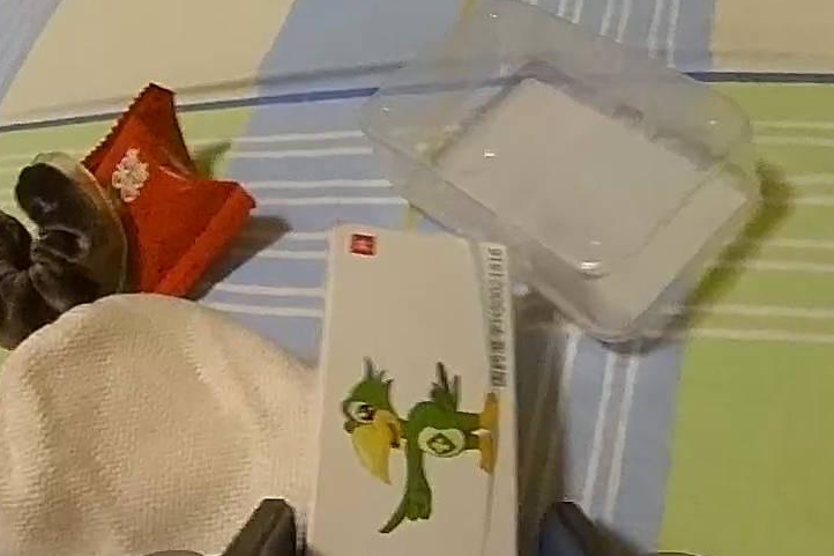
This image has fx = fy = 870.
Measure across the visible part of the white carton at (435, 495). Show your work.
True size ≈ 3.7 cm
Edge pixels: (315, 490), (515, 499)
Size in pixels = √((515 - 315)² + (499 - 490)²) = 200 px
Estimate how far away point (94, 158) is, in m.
0.26
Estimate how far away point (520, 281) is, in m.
0.20
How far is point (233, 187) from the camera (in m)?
0.23
